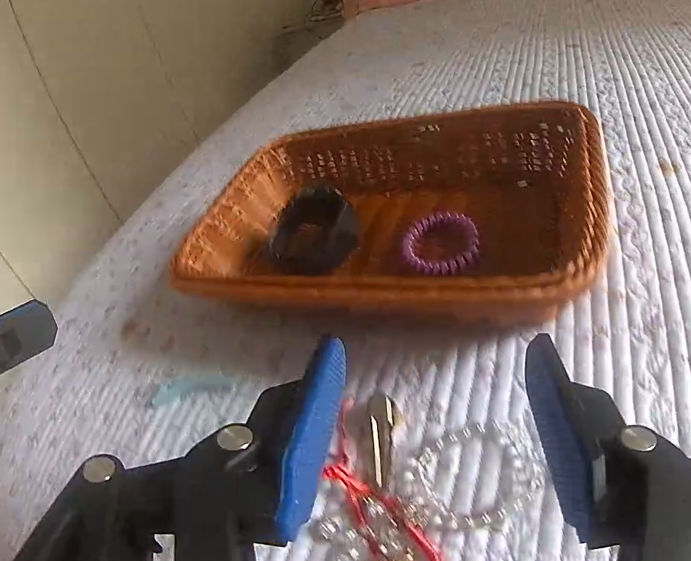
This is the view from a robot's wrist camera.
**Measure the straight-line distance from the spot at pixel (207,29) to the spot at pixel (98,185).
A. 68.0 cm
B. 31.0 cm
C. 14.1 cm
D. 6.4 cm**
A. 68.0 cm

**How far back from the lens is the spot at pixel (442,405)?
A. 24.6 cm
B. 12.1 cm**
A. 24.6 cm

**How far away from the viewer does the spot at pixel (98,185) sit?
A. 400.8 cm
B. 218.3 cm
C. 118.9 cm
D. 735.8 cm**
C. 118.9 cm

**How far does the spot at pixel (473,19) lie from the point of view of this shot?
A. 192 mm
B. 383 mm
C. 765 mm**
C. 765 mm

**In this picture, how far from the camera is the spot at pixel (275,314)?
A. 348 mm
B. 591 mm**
A. 348 mm

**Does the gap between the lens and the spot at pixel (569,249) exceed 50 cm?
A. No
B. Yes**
A. No

